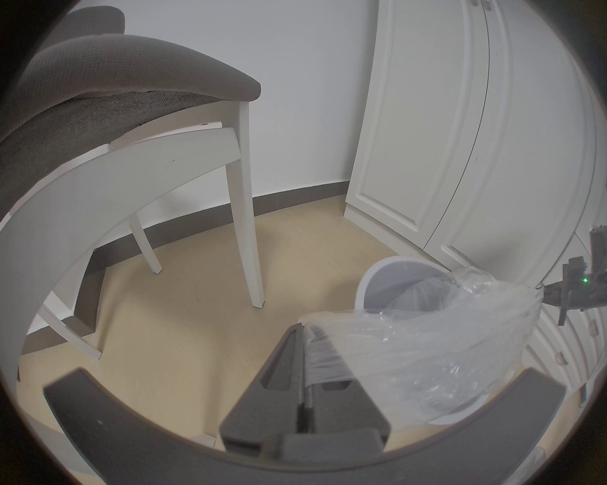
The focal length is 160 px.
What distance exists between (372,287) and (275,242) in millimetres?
439

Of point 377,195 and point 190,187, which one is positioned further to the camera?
point 377,195

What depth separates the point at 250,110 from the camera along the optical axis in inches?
17.90

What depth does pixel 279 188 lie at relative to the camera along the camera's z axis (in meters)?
0.727

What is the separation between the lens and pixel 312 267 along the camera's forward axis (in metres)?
0.526

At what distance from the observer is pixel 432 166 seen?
396 millimetres

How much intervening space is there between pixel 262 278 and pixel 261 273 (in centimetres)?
1.8

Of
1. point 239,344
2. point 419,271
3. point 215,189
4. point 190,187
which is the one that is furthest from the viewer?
point 215,189

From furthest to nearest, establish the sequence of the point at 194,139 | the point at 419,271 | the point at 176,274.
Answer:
the point at 176,274 → the point at 419,271 → the point at 194,139

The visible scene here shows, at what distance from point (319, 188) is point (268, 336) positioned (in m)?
0.770

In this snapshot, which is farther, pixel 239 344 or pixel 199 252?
pixel 199 252

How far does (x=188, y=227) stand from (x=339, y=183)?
83.7 cm

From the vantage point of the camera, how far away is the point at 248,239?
0.263 m

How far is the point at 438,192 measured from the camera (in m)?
0.409

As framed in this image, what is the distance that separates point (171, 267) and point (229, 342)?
33.6 cm

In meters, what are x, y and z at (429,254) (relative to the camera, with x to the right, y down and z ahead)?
(0.456, 0.041, 0.493)

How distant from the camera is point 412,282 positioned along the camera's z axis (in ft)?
0.816

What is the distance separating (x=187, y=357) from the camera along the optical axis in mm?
266

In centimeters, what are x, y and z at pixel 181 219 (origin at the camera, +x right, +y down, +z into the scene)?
(-45.6, -8.9, 52.4)

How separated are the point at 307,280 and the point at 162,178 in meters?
0.443

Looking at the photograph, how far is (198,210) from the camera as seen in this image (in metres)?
0.555

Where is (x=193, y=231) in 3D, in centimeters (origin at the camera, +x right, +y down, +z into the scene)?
(-43.7, -4.7, 58.0)

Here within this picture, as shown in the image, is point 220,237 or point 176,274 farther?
point 220,237
